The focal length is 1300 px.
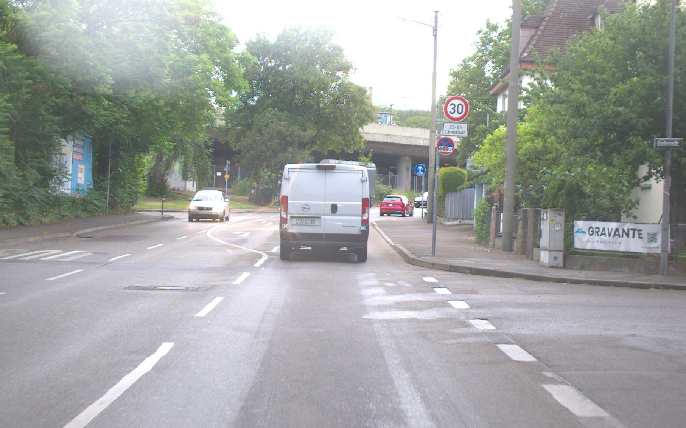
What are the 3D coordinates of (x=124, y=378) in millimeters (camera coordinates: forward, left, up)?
(11041, 1862, -1393)

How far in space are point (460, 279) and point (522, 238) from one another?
8.67 meters

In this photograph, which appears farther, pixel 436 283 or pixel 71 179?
pixel 71 179

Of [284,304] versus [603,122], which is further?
[603,122]

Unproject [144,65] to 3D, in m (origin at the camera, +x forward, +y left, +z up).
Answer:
(52.89, 8.11, 6.02)

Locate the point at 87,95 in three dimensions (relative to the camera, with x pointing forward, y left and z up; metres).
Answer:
(41.53, 8.18, 3.77)

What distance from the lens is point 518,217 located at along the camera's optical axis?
33616 mm

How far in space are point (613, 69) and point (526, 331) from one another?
11.2 metres

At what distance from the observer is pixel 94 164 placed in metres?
51.9

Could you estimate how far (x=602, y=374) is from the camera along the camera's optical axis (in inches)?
454

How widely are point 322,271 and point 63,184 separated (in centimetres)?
2004

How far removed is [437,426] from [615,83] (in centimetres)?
1752

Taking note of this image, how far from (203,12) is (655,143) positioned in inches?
1226

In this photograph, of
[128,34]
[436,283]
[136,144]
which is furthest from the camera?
[136,144]

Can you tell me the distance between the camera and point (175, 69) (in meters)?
47.5

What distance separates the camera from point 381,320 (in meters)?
16.7

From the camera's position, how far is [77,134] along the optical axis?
45477mm

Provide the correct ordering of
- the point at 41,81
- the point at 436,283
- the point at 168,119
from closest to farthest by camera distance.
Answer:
the point at 436,283 → the point at 41,81 → the point at 168,119

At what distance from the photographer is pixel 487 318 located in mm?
17084

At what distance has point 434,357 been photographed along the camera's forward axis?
41.9 ft

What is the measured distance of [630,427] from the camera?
29.2 feet

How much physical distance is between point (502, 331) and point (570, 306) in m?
3.91

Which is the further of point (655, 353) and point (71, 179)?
point (71, 179)
